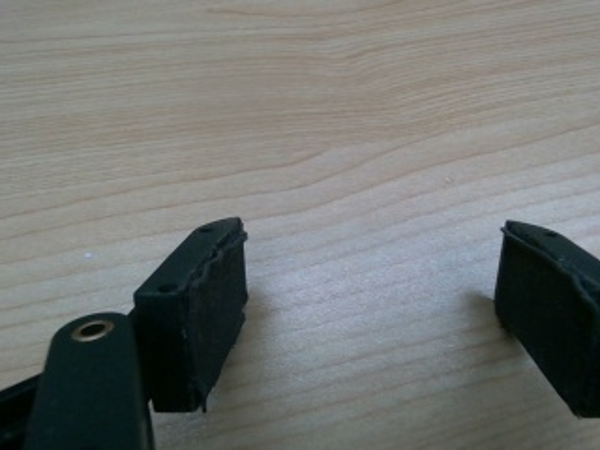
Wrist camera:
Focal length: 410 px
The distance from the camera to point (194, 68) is 163 millimeters.
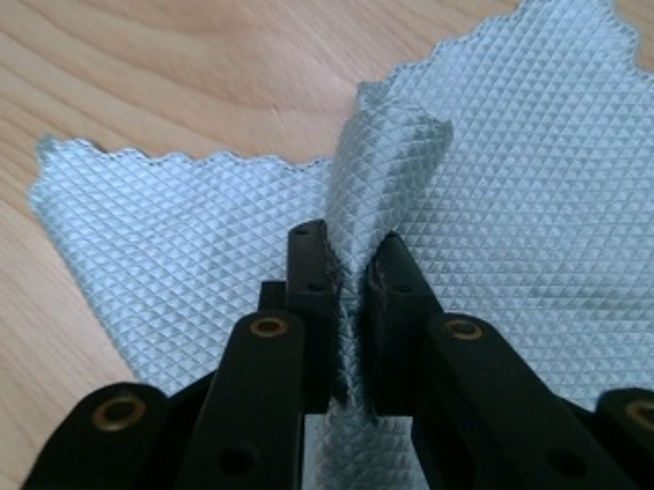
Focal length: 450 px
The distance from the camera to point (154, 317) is 99 millimeters.
